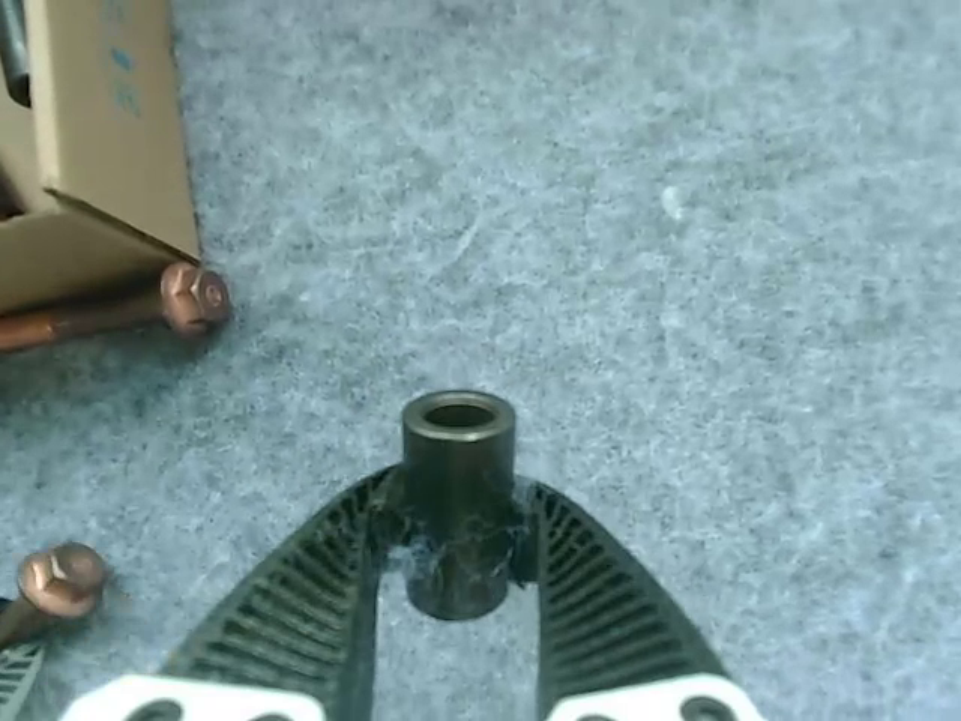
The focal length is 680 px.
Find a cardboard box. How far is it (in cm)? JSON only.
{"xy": [92, 158], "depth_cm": 15.0}
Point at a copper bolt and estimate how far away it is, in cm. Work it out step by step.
Pixel: (62, 579)
Opposite edges: (31, 554), (58, 619)
Span in pixels = sqrt((58 - 31)**2 + (619 - 554)**2) = 70 px
True span ~ 1.7 cm
Depth = focal length * true span / span in pixels = 680 * 1.7 / 70 = 16.5 cm
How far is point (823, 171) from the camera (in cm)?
17.0
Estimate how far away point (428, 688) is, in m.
0.166
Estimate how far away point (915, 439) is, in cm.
15.9
